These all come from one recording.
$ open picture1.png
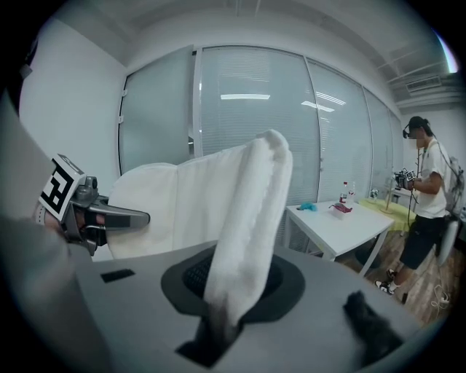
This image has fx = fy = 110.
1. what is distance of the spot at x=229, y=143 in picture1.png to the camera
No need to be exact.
88 centimeters
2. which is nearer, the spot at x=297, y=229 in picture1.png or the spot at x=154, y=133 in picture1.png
The spot at x=154, y=133 in picture1.png
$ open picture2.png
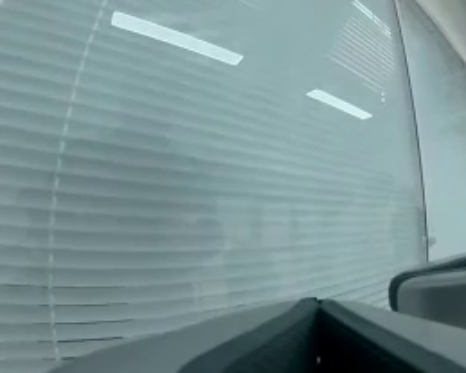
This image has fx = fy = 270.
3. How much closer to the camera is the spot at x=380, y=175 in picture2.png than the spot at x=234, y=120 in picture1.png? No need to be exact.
20 centimeters
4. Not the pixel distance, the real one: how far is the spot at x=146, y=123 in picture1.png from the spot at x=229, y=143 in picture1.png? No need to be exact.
79 centimeters
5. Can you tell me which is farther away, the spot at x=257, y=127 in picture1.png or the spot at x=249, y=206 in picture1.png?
The spot at x=257, y=127 in picture1.png
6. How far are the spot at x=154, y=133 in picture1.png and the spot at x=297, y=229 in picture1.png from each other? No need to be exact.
165 centimeters
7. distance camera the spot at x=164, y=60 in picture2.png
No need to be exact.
43 centimeters
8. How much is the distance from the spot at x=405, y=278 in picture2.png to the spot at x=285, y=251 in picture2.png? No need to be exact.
36 centimeters
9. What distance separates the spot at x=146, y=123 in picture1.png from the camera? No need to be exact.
75 centimeters
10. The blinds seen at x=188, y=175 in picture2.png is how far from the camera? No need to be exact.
43 centimeters
